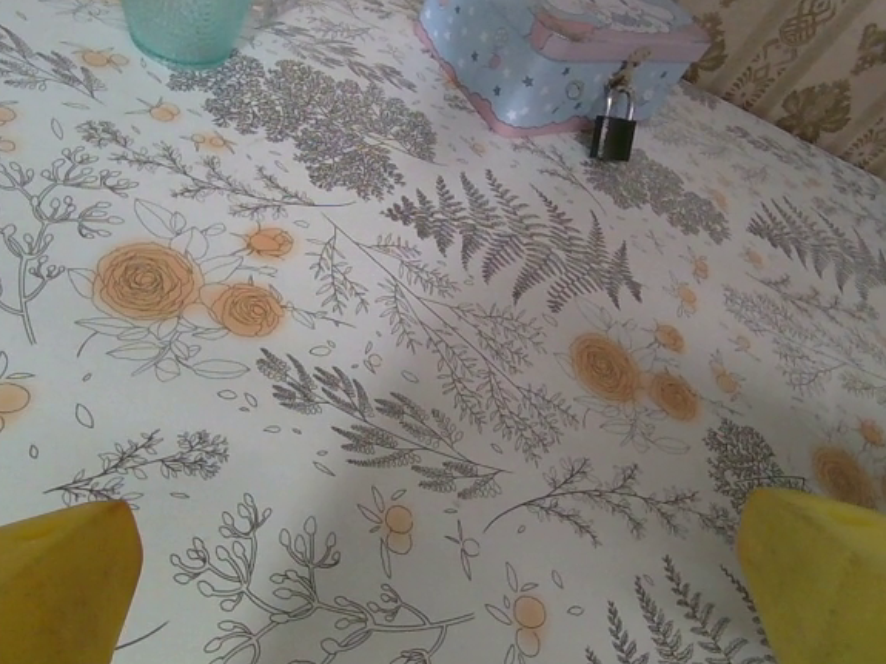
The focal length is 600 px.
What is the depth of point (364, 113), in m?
0.357
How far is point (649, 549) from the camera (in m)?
0.251
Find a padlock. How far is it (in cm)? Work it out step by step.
Location: (614, 134)
Edges: (608, 161), (622, 86)
Span in pixels = √((622 - 608)² + (161 - 86)²) = 76 px
True span ≈ 5.1 cm
Depth = focal length × true span / span in pixels = 600 × 5.1 / 76 = 40.3 cm
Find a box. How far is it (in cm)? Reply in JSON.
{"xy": [532, 19], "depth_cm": 34.5}
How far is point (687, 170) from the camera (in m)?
0.461
